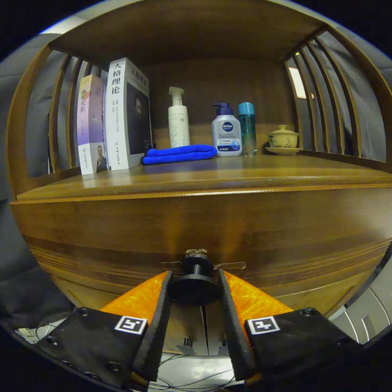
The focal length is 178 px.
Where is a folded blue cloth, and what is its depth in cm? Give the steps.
Pixel: (179, 154)
Edge pixels: (144, 157), (216, 150)
Apparent span = sqrt((216 - 144)**2 + (157 - 150)**2) = 72 px
Actual span ~ 13.1 cm
Distance from the camera = focal length * actual span / apparent span = 178 * 13.1 / 72 = 32.4 cm
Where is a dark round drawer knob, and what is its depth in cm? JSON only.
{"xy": [195, 282], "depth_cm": 11.6}
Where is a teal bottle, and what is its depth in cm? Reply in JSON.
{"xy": [247, 127], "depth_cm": 34.7}
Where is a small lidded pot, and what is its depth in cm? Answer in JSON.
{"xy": [283, 139], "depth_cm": 35.0}
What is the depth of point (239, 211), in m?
0.128
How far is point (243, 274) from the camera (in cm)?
14.6
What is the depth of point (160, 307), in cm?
8.6
